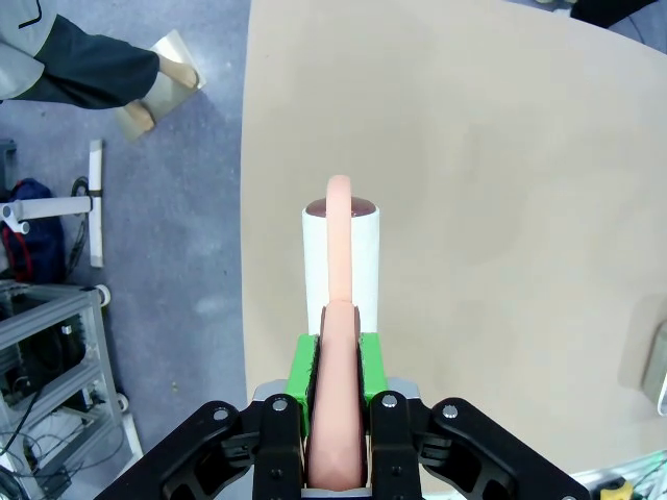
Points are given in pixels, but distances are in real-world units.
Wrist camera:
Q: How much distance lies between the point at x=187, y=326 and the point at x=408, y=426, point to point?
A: 4.9ft
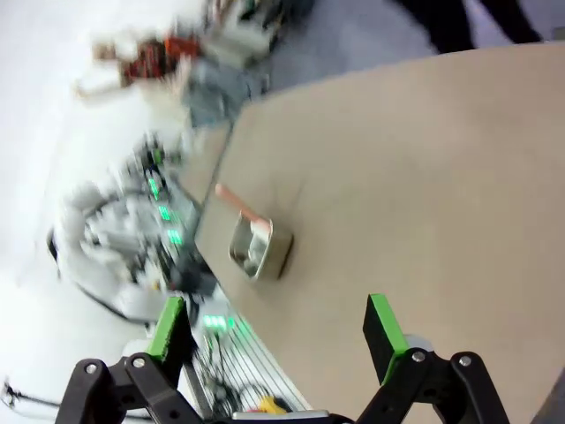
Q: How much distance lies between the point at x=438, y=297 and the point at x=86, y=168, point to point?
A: 13.7ft
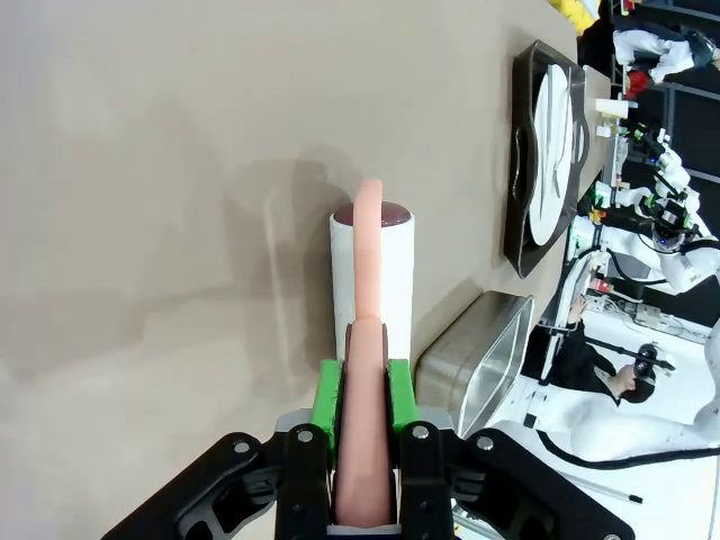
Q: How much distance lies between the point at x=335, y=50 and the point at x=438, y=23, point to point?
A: 0.4ft
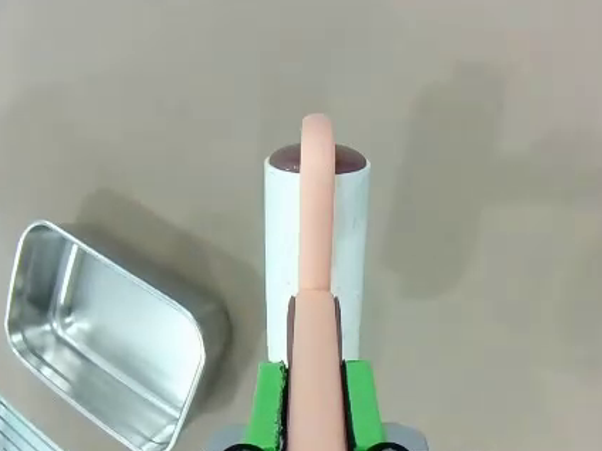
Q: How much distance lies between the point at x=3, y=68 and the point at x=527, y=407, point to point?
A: 1.8ft
